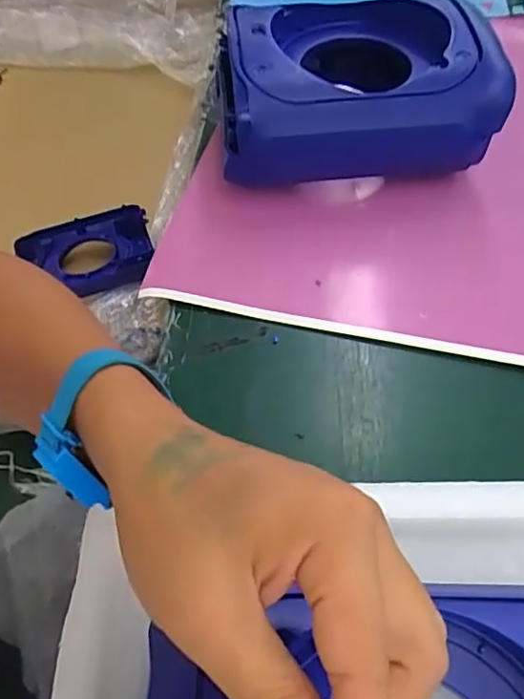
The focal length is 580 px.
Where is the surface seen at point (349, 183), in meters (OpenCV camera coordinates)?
(0.078, -0.145, 0.507)

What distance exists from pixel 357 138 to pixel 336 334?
16.2 cm

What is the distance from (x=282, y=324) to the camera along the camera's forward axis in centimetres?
43.2

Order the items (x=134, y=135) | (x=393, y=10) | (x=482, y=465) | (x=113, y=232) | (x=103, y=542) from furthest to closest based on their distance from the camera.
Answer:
(x=134, y=135) → (x=113, y=232) → (x=393, y=10) → (x=482, y=465) → (x=103, y=542)

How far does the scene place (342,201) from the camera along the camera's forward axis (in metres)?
0.53

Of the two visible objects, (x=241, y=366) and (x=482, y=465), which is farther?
(x=241, y=366)

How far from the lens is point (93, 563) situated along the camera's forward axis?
0.29m

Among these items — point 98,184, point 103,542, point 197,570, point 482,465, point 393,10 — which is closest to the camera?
point 197,570

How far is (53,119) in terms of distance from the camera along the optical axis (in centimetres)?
161.7

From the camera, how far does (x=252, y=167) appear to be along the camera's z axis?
0.48 metres

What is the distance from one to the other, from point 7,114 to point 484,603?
5.785 feet

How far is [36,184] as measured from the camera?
1869 millimetres

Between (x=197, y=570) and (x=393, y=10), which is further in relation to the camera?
(x=393, y=10)

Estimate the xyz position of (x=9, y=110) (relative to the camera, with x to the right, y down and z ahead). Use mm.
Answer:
(-697, -658, 1608)

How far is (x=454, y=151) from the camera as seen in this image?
1.584 feet

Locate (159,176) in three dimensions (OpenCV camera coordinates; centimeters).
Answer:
(-30.1, -51.1, 171.4)

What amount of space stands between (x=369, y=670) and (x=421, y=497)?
0.17 metres

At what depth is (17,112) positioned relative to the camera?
1609 millimetres

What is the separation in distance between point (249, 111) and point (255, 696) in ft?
1.34

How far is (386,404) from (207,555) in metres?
0.25

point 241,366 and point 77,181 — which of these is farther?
point 77,181

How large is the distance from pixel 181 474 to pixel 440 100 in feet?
1.27

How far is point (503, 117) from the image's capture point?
47.2cm
